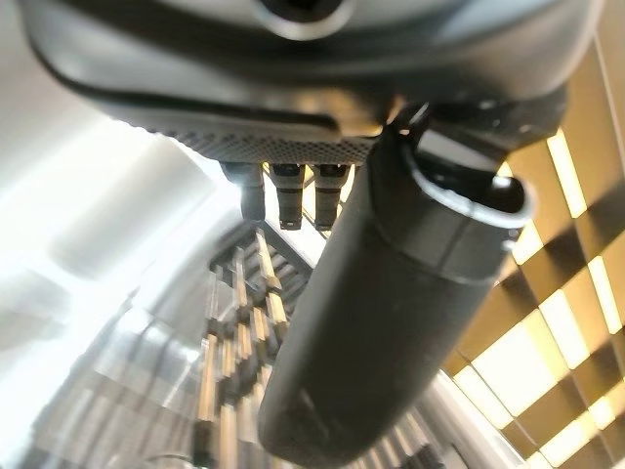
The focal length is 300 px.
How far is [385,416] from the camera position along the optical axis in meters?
0.07

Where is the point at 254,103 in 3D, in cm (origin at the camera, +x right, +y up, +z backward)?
(-1.2, 2.4, -5.0)

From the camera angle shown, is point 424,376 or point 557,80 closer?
point 557,80

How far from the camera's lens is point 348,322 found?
6.4cm

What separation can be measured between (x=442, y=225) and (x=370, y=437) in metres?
0.06

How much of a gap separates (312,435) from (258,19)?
8.8cm

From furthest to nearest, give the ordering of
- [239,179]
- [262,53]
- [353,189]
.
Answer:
[239,179] > [353,189] > [262,53]

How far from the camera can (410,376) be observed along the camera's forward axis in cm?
6.6

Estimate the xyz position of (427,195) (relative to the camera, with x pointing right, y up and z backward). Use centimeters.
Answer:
(1.7, 0.9, -5.0)

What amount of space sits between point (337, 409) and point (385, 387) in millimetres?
14

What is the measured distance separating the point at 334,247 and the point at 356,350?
2.3cm

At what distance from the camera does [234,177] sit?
12.1 centimetres

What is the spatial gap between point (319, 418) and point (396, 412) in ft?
0.06

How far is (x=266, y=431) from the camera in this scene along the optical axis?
0.288 feet

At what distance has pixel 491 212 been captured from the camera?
0.169ft

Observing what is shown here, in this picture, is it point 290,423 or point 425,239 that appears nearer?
point 425,239

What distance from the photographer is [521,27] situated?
39 millimetres

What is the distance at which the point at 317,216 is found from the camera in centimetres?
15.9

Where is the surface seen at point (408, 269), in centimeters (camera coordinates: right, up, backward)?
(1.5, -0.4, -5.5)

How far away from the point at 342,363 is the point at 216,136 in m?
0.06

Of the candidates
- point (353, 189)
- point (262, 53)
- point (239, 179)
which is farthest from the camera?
point (239, 179)

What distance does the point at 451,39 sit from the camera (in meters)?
0.04

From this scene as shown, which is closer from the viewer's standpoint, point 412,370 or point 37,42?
point 37,42
